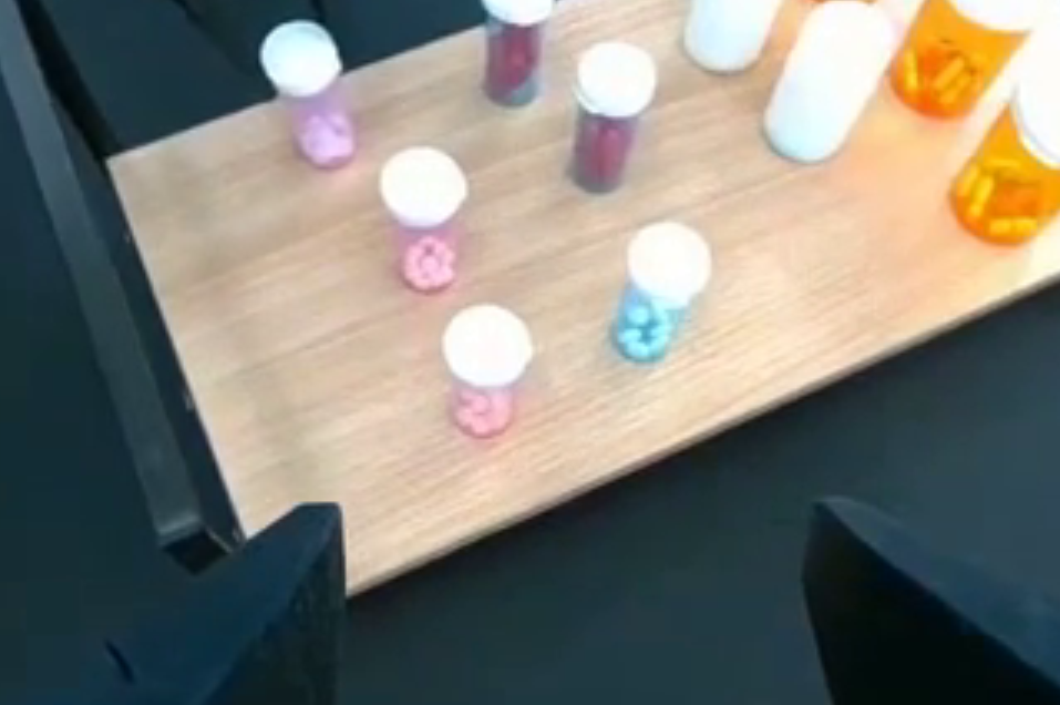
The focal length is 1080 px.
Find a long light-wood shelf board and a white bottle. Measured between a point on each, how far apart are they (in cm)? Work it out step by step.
Long light-wood shelf board: pixel (855, 271), depth: about 41.6 cm
White bottle: pixel (848, 34), depth: about 37.8 cm
Gap in the image plane: about 8.1 cm
Depth gap = 41.6 - 37.8 = 3.8 cm
Straight-line distance = sqrt(gap in the image plane^2 + depth gap^2) = sqrt(8.1^2 + 3.8^2) = 8.9 cm
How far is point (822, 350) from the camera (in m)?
0.406
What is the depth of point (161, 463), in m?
0.254
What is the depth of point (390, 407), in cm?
39.4
